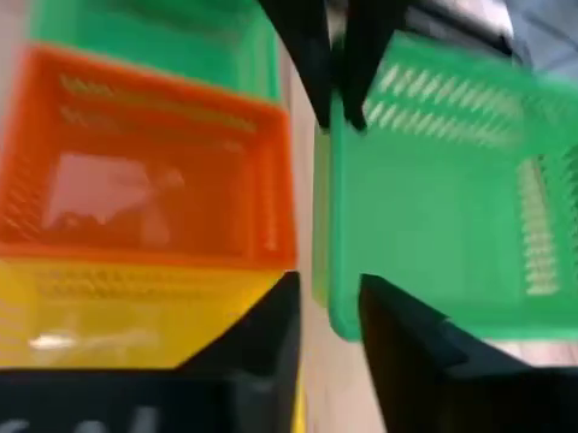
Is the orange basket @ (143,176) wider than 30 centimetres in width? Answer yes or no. no
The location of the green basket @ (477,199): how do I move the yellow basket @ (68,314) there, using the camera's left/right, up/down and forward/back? right by 24.1 centimetres / up by 6.7 centimetres / forward by 1.7 centimetres
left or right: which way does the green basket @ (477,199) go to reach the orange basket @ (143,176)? left
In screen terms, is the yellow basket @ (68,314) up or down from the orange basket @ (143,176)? down
